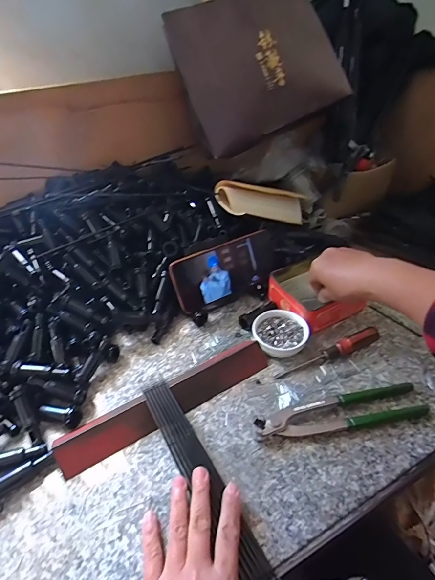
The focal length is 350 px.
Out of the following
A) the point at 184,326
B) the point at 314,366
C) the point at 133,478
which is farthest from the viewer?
the point at 184,326

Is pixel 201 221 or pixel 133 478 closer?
pixel 133 478

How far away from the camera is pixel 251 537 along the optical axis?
31.5 cm

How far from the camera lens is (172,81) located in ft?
1.938

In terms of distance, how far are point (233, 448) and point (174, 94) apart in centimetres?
56.0

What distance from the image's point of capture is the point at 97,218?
1.838 feet

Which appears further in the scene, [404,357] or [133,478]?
[404,357]

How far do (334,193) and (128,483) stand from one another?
2.106 feet

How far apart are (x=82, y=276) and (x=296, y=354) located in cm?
32.9

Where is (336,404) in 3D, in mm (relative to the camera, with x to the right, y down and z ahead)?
(138, 133, 411)

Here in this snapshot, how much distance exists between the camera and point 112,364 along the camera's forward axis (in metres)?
0.475

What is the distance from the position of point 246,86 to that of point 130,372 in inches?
19.20

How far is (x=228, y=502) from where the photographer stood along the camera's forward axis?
319 millimetres

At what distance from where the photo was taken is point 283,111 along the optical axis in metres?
0.609

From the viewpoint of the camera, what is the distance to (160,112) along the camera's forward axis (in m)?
0.619

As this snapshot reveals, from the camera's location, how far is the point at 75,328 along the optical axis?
47.4 cm

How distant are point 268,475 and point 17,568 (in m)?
0.238

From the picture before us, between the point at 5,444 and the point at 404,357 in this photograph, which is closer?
the point at 5,444

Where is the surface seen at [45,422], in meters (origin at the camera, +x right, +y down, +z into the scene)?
(-0.199, 0.153, 0.407)

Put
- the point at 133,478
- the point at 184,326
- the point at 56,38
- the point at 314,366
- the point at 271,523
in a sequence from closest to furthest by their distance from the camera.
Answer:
the point at 271,523 → the point at 133,478 → the point at 314,366 → the point at 184,326 → the point at 56,38

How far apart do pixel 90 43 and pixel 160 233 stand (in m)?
0.367

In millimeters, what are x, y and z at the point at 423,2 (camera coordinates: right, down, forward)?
(569, -794, 974)

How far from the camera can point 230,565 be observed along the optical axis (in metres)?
0.279
